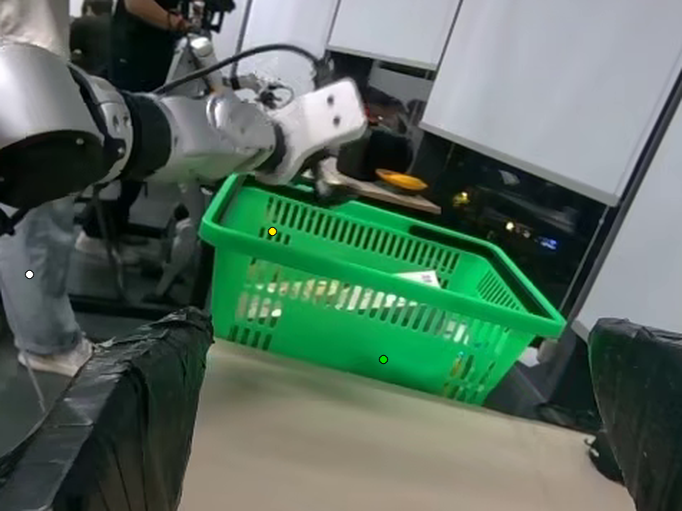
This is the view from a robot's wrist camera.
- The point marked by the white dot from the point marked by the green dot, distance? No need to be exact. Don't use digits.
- one hundred three centimetres
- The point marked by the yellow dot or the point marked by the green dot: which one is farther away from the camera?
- the point marked by the yellow dot
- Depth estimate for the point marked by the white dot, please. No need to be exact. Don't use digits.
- one hundred thirty centimetres
